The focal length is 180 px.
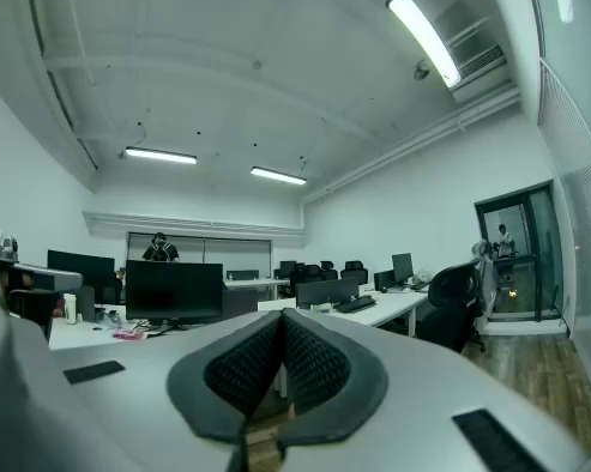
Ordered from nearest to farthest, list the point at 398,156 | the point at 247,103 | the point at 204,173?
the point at 247,103 → the point at 398,156 → the point at 204,173

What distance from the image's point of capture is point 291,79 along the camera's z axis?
6.162 feet

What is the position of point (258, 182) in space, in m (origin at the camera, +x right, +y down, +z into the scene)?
(-1.001, -1.438, 4.665)

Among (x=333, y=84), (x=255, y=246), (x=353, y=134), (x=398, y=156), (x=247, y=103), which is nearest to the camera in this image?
(x=333, y=84)

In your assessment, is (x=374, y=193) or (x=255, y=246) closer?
(x=374, y=193)

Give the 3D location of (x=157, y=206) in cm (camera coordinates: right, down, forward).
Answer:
(-306.6, -60.5, 336.0)

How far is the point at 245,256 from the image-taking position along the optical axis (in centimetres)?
457.0

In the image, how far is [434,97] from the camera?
1.97m

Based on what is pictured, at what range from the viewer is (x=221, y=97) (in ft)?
6.60

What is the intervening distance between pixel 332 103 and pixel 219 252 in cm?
394.5

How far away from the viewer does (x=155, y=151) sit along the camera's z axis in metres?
2.16

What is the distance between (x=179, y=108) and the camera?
2.03 m

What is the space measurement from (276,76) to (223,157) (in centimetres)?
210.8

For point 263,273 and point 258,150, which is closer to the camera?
point 258,150

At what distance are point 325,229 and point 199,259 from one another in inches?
124.44

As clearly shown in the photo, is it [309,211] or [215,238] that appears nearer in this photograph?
[215,238]

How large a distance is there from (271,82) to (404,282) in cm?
343.8

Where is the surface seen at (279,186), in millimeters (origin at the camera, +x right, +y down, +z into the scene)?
(-435, -1404, 4948)

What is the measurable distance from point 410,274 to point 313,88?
305.4 cm

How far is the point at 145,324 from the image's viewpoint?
96.3cm

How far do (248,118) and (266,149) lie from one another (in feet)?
2.86

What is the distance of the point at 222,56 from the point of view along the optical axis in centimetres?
141.7

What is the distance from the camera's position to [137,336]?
0.77 metres
